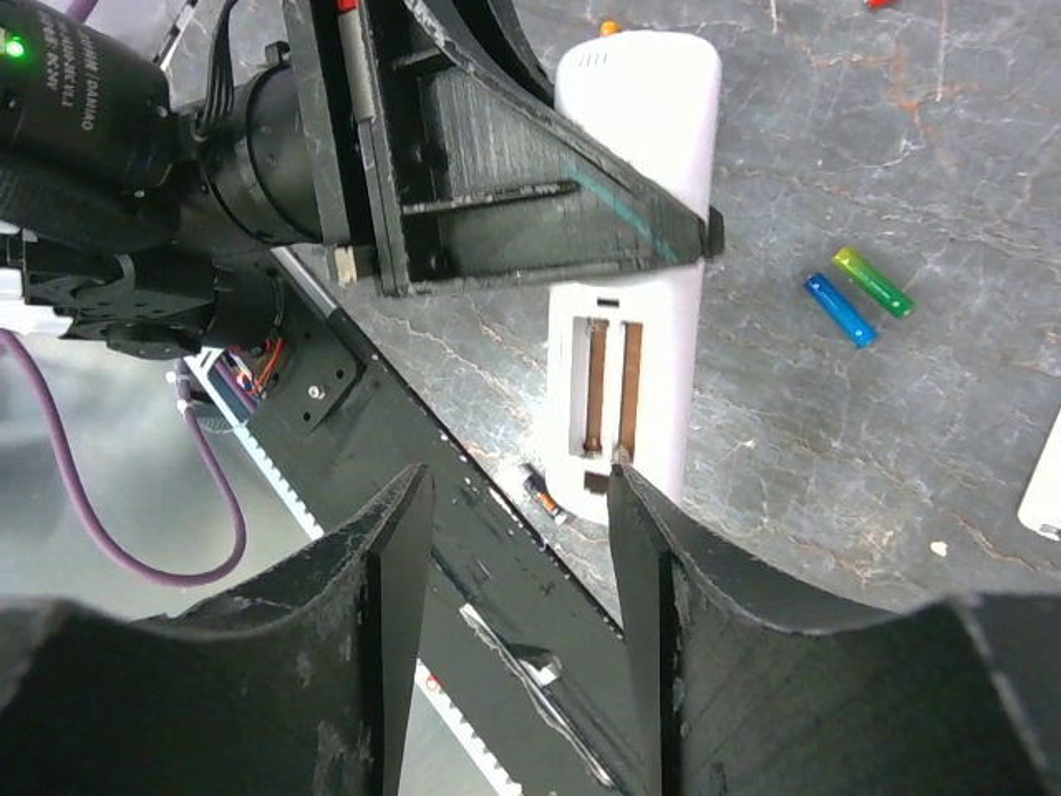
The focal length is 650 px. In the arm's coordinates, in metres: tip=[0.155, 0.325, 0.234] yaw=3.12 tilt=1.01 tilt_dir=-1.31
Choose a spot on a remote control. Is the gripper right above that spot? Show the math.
Remote control: pixel (610, 390)
Going straight down, the gripper lands at: (589, 468)
Gap right in the image ≈ 0.010 m
Gap up in the image ≈ 0.022 m
Image right, in the arm's axes = (cos(yaw), sin(yaw)) = (cos(3.12), sin(3.12)) = (-1.000, 0.022)
Image up, in the arm's axes = (-sin(yaw), cos(yaw)) = (-0.022, -1.000)
Move = gap right × image right + gap up × image up = 0.010 × (-1.000, 0.022) + 0.022 × (-0.022, -1.000) = (-0.010, -0.022) m
Goal = tip + move = (0.155, 0.325) + (-0.010, -0.022) = (0.145, 0.303) m
Length of the move = √((-0.010)² + (-0.022)²) = 0.024 m
Lined up (within 0.02 m)? 0.024 ≥ 0.02, so no
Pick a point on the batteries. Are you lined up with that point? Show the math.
Batteries: pixel (838, 309)
Going straight down, the gripper lands at: (589, 468)
Gap right in the image ≈ 0.077 m
Gap up in the image ≈ 0.071 m
Image right, in the arm's axes = (cos(yaw), sin(yaw)) = (cos(3.12), sin(3.12)) = (-1.000, 0.022)
Image up, in the arm's axes = (-sin(yaw), cos(yaw)) = (-0.022, -1.000)
Move = gap right × image right + gap up × image up = 0.077 × (-1.000, 0.022) + 0.071 × (-0.022, -1.000) = (-0.079, -0.069) m
Goal = tip + move = (0.155, 0.325) + (-0.079, -0.069) = (0.076, 0.256) m
Length of the move = √((-0.079)² + (-0.069)²) = 0.105 m
Lined up (within 0.02 m)? 0.105 ≥ 0.02, so no
